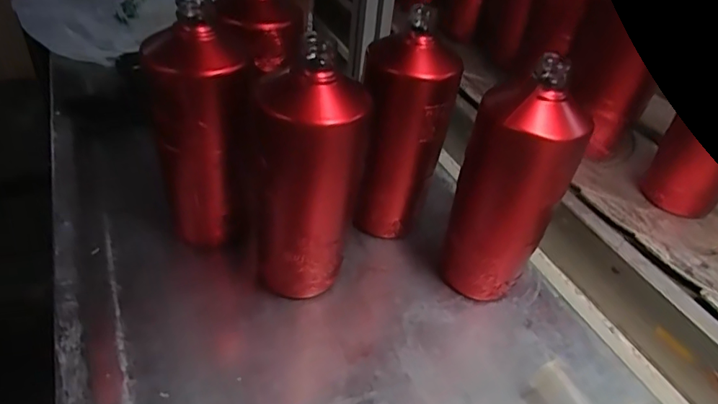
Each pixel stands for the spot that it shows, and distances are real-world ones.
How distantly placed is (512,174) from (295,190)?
0.576ft

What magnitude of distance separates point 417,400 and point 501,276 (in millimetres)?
138

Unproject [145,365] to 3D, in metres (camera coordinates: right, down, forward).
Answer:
(-0.161, 0.124, 0.381)

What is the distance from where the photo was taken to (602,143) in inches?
24.61

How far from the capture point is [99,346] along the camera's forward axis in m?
0.383

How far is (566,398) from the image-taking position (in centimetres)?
36.9

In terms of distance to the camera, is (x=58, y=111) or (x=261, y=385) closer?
(x=261, y=385)

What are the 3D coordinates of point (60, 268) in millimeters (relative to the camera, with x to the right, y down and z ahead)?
(-257, 57, 434)

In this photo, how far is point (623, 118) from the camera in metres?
0.602

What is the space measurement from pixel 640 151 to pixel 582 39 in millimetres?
165

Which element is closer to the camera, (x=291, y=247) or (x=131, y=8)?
(x=291, y=247)

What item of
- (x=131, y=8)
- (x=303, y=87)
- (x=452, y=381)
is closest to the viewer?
(x=303, y=87)

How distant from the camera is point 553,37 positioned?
2.271 feet

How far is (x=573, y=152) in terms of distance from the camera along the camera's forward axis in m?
0.384

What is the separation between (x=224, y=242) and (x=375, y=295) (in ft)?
0.490

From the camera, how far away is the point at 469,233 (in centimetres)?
44.7

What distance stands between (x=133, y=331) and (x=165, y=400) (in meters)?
0.070

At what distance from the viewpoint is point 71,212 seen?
503 millimetres

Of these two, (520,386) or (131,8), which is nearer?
(520,386)

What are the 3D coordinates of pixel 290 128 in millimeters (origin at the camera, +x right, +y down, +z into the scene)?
(-48, -51, 352)

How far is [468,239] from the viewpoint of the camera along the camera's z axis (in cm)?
45.1

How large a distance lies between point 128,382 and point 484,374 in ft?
0.902

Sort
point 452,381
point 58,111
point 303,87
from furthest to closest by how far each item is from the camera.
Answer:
1. point 58,111
2. point 452,381
3. point 303,87
